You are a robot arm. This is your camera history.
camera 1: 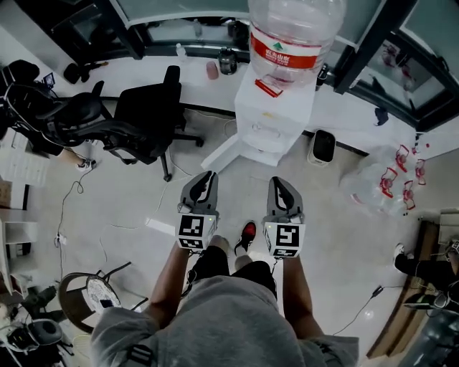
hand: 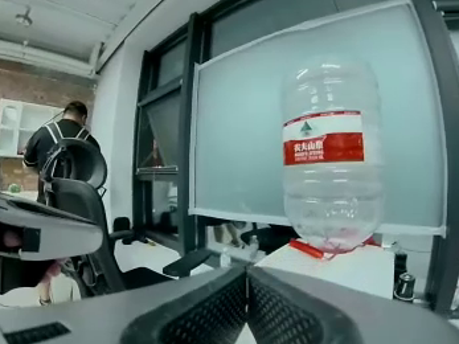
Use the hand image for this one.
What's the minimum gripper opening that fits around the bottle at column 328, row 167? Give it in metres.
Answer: 0.205
